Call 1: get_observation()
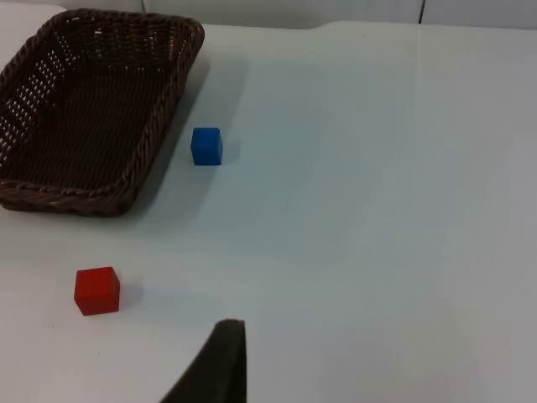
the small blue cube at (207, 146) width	34 mm
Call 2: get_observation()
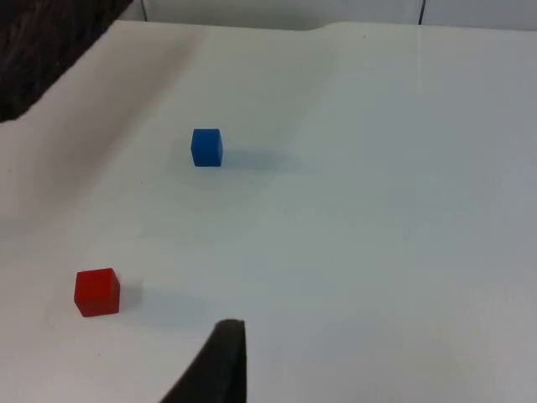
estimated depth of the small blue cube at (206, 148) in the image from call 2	528 mm
